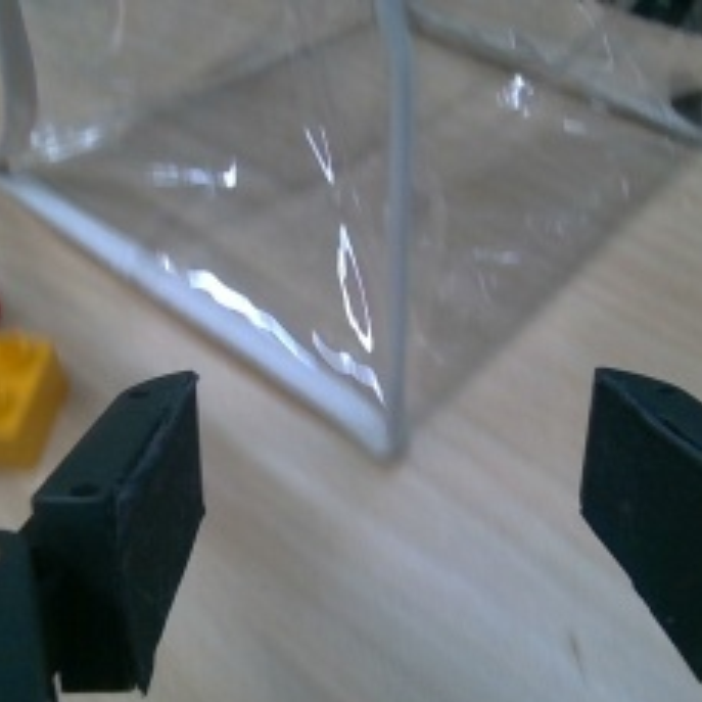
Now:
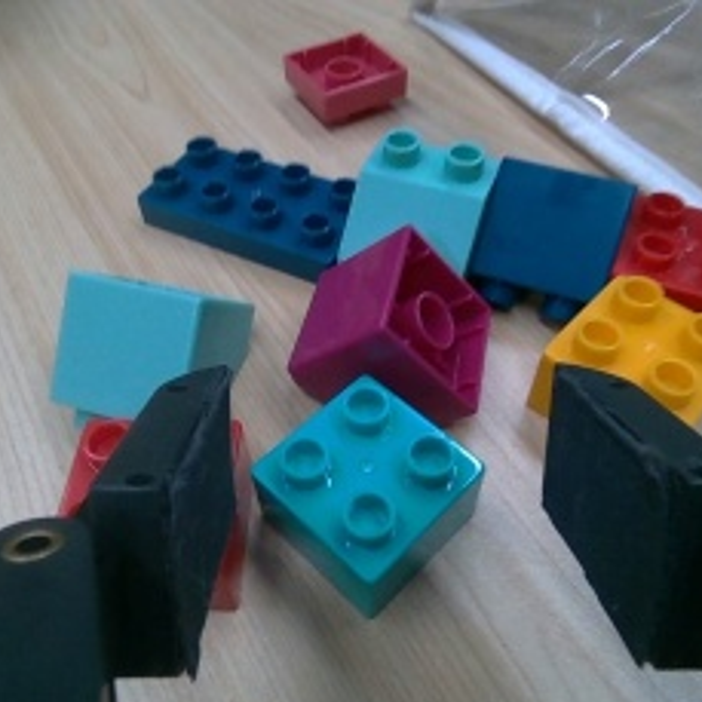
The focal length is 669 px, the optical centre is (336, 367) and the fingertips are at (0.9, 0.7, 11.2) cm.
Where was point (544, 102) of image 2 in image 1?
[123, 263]
